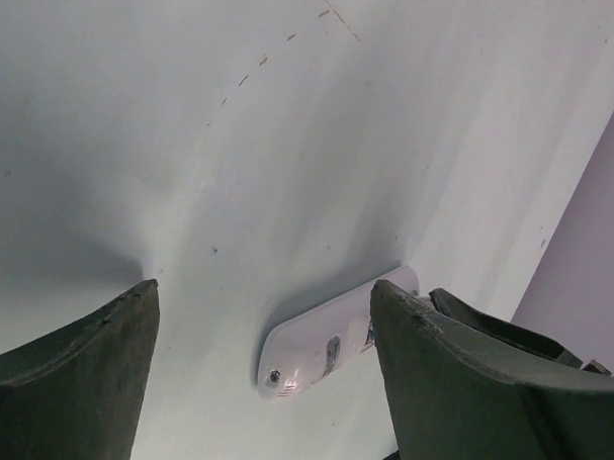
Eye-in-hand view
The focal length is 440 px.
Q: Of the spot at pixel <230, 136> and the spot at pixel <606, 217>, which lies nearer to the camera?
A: The spot at pixel <230, 136>
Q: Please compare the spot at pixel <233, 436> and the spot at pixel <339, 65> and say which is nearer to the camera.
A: The spot at pixel <339, 65>
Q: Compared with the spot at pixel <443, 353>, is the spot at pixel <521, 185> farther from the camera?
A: Yes
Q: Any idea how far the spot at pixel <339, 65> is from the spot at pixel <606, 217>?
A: About 78.2 cm
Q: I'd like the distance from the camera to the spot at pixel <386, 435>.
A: About 46.9 cm
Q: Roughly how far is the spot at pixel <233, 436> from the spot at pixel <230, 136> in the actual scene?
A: About 16.4 cm
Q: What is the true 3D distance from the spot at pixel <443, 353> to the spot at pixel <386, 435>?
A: About 42.9 cm
